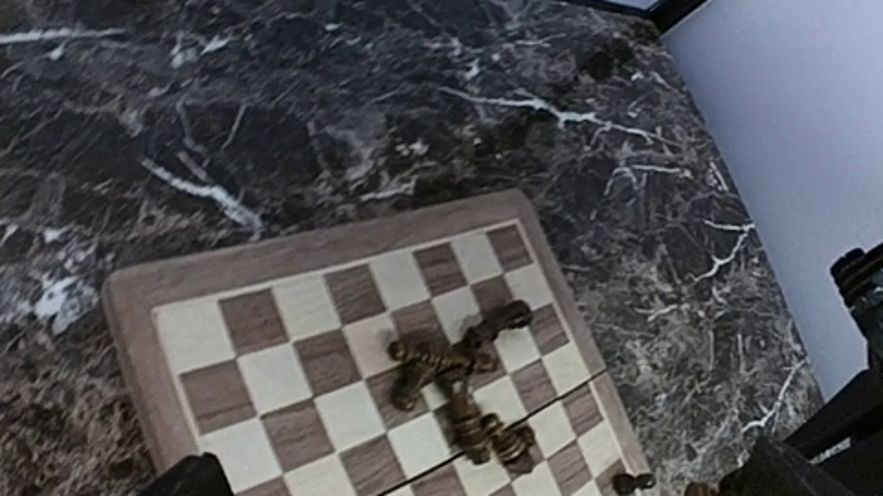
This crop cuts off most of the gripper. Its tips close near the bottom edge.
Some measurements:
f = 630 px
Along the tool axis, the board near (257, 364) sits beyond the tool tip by 15.4 cm.
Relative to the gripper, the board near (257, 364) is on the left.
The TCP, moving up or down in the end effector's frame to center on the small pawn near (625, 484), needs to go 25.2 cm down.
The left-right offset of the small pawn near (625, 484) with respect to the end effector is 9.5 cm right.
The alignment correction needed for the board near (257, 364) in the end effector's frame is 10.6 cm left and 11.7 cm down.
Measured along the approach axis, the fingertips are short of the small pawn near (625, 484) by 18.6 cm.
